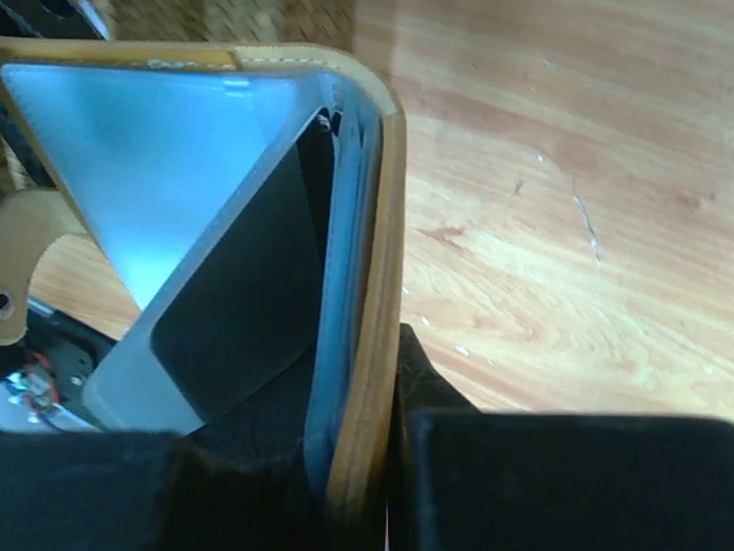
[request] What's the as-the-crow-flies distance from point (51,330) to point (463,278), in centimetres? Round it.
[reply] 37 cm
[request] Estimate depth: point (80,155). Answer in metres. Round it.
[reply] 0.13 m
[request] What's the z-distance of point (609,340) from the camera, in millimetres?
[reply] 278 mm
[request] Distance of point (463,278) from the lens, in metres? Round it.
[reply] 0.30 m
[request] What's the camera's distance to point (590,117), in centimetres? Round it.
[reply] 23 cm
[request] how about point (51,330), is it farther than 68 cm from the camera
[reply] no
